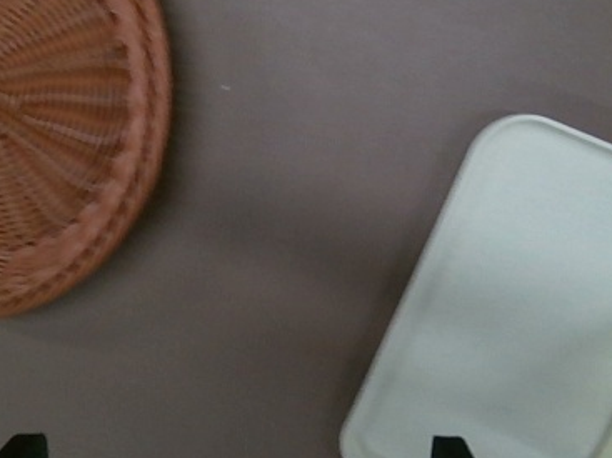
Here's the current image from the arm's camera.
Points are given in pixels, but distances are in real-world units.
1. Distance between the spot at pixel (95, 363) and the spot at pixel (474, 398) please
Around 0.262 meters.
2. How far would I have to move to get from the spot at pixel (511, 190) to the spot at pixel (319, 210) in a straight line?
Around 0.119 meters.
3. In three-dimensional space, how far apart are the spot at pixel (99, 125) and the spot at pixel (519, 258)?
Around 0.278 meters.
